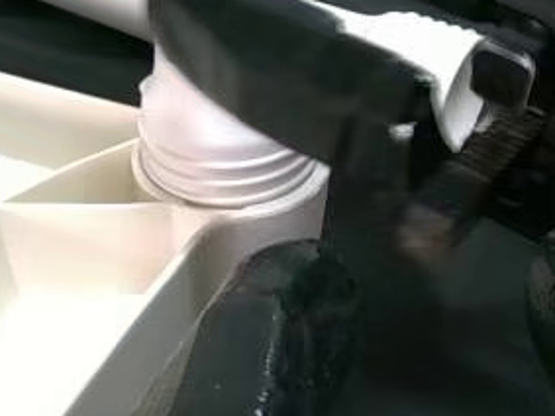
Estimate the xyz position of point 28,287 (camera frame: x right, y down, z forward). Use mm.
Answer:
(-59, 19, 201)

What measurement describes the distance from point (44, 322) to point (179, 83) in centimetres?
6.4

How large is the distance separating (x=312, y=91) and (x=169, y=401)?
0.302 ft

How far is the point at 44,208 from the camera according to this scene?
19.8 cm

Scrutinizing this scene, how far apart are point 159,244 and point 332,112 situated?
0.070 metres

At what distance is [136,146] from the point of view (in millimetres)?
217

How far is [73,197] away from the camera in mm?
212

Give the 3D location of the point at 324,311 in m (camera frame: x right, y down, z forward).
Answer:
(0.005, 0.011, 0.084)

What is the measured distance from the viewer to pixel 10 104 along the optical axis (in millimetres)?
254

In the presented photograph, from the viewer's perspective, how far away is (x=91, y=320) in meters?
0.195

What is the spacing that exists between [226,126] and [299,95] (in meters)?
0.042

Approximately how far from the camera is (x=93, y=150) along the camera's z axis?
24.0 cm

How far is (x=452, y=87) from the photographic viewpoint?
0.140m

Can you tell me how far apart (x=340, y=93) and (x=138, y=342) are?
6.8cm

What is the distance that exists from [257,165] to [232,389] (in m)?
0.132

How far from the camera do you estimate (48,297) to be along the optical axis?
0.656ft

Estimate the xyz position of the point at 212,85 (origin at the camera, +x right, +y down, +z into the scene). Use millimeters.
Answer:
(-13, -26, 173)

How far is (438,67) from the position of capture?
0.461ft
